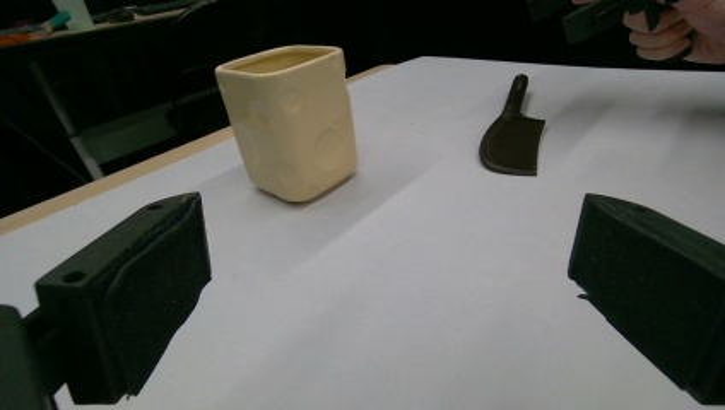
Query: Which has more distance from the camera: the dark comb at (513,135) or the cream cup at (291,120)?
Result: the dark comb
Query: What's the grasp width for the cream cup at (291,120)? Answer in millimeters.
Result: ~99 millimeters
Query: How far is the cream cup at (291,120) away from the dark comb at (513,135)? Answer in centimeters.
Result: ~21.9 centimeters
